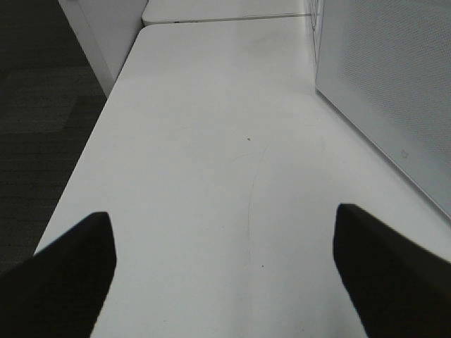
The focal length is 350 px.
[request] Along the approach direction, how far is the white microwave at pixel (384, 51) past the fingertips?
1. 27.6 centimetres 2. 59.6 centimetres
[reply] 1.
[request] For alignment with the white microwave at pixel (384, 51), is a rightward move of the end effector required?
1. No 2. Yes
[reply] 2.
